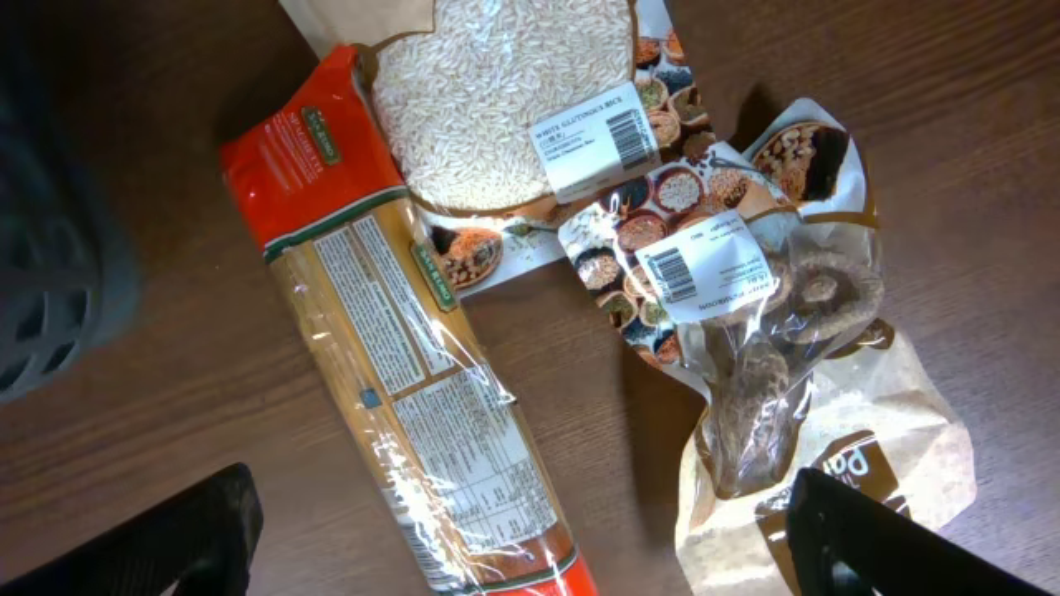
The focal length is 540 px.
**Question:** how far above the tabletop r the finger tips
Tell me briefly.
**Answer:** To bring its tips level with the tabletop, the hand must descend 18.3 cm.

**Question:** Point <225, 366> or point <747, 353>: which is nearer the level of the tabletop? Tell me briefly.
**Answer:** Of point <225, 366> and point <747, 353>, point <225, 366> is lower.

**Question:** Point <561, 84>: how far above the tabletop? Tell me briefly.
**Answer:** Relative to the tabletop, the height of point <561, 84> is 2.9 cm.

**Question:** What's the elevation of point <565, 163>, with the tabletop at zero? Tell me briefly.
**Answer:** Point <565, 163> is 3.1 cm above the tabletop.

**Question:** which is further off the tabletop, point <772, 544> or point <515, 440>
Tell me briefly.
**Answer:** Of point <772, 544> and point <515, 440>, point <515, 440> is higher.

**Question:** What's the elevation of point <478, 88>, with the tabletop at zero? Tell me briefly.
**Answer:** Point <478, 88> is 2.9 cm above the tabletop.

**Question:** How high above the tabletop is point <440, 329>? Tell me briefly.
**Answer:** Relative to the tabletop, the height of point <440, 329> is 4.5 cm.

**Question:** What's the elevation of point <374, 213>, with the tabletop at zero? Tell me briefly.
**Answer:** Measured up from the tabletop, point <374, 213> is at 5.3 cm.

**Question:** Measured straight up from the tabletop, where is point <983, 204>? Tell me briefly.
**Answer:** Point <983, 204> is 0.0 cm above the tabletop.

